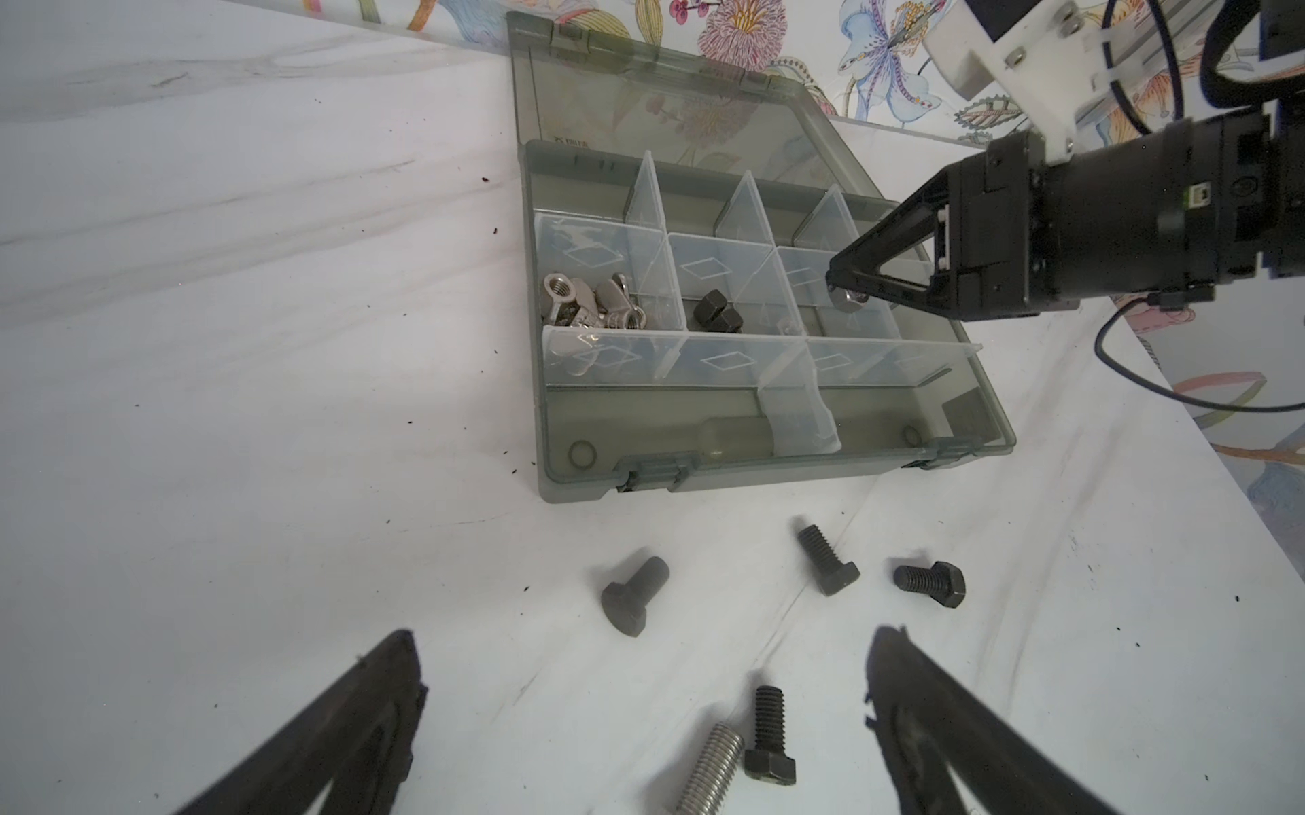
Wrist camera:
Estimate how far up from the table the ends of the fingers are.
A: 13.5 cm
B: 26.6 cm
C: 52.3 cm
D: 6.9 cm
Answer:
A
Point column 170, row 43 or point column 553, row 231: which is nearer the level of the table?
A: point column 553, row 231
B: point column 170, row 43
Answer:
B
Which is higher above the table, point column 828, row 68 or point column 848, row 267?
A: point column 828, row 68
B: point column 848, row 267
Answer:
B
